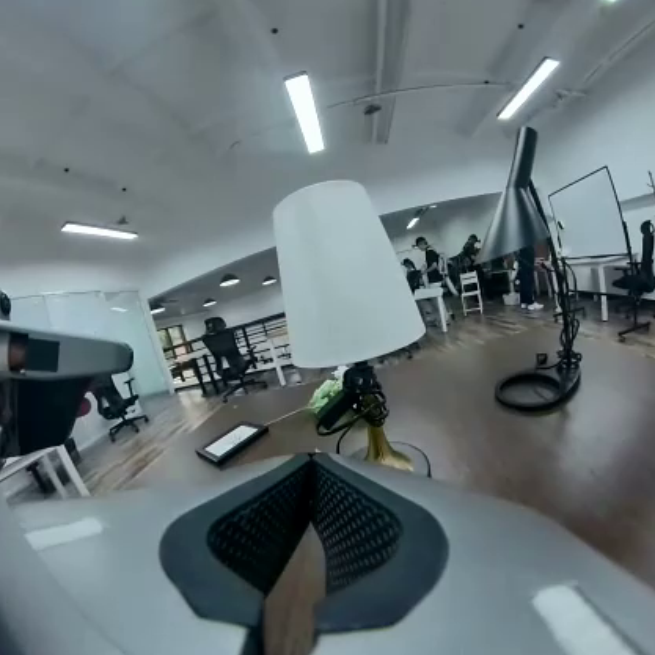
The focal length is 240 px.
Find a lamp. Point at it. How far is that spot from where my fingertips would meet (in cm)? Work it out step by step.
Where the fingertips would meet: pixel (304, 452), depth ≈ 10.7 cm
Lamp: pixel (344, 274), depth ≈ 19.3 cm
Forward = object depth - fingertip depth = 19.3 - 10.7 = 8.6 cm
Right of the fingertips ≈ 2.8 cm
Down from the fingertips ≈ -10.8 cm
Distance = √(forward² + right² + down²) = √(8.6² + 2.8² + (-10.8)²) = 14.1 cm
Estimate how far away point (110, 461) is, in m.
2.001
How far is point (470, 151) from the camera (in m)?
2.956
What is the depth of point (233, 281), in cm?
443.6
